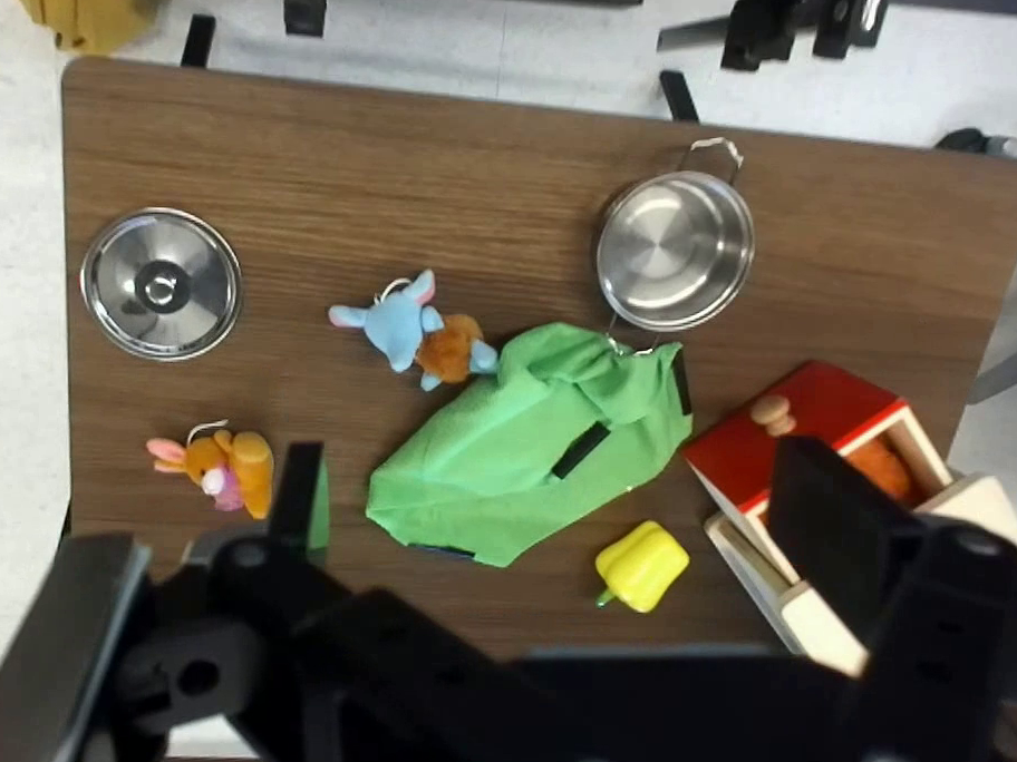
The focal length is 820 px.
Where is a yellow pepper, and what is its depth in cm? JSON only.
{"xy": [642, 565], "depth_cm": 59.9}
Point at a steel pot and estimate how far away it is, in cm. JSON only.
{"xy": [677, 251], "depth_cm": 53.0}
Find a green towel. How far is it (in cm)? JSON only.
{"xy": [503, 467], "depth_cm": 57.1}
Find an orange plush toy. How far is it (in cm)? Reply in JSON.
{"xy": [248, 467], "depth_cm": 53.0}
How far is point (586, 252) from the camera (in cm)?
53.0
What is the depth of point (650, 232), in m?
0.53
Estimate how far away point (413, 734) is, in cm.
7.9
